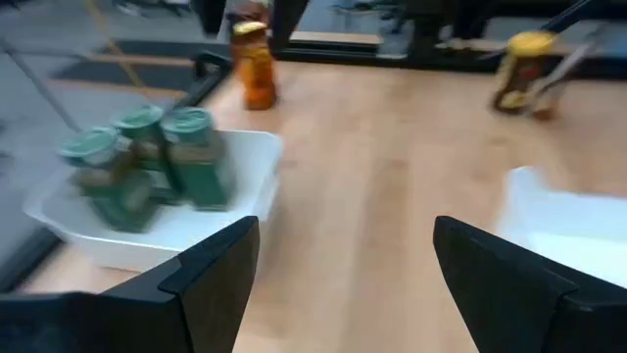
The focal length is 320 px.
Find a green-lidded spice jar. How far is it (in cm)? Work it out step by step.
Position in the image: (116, 185)
Endpoints: (84, 132), (141, 229)
Size in pixels = √((141 − 84)² + (229 − 132)²) = 113 px
Actual size ≈ 10.9 cm
Distance = focal length × actual size / size in pixels = 320 × 10.9 / 113 = 30.9 cm
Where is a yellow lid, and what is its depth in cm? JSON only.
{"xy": [530, 43], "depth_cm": 41.7}
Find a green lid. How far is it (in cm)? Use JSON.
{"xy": [88, 150], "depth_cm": 27.1}
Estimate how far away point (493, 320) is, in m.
0.076
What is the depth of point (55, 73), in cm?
287.7
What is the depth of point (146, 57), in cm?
306.7
